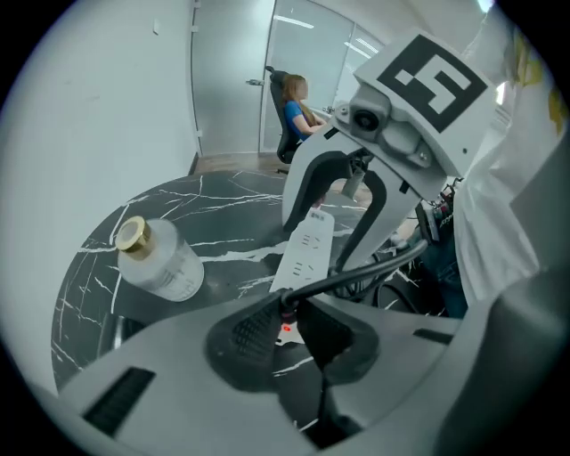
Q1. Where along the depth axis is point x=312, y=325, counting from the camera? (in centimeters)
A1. Somewhere near 8.3 centimeters.

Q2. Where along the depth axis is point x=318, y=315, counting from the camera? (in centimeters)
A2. Somewhere near 7.6 centimeters.

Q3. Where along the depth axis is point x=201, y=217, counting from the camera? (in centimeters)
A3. Somewhere near 19.9 centimeters.

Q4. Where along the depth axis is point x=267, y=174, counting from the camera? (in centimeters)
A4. Somewhere near 30.7 centimeters.

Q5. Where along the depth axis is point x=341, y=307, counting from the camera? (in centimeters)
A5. Somewhere near 7.4 centimeters.

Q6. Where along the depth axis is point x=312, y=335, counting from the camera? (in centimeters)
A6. Somewhere near 8.2 centimeters.

